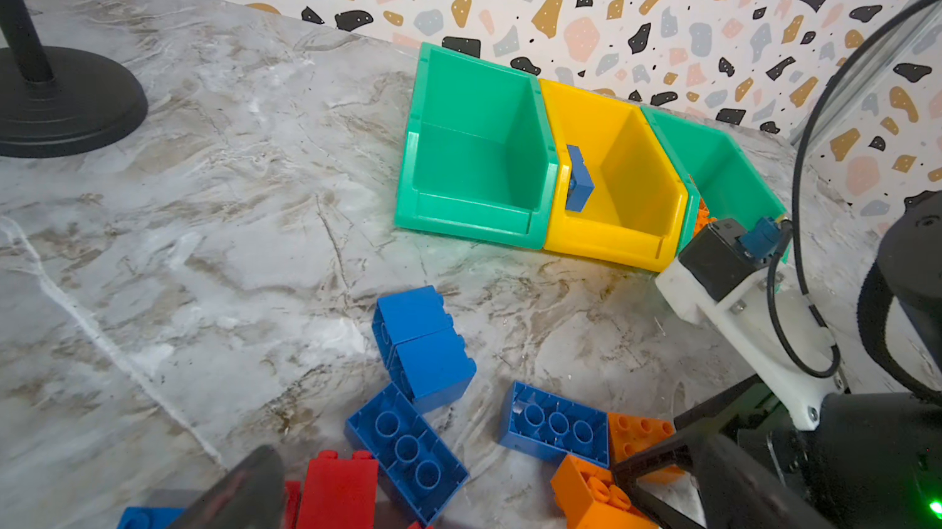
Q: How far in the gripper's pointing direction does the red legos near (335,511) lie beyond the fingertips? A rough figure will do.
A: Roughly 2 inches
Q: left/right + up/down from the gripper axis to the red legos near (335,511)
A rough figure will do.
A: Left 3 inches; down 4 inches
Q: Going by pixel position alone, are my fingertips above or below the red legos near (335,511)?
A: Above
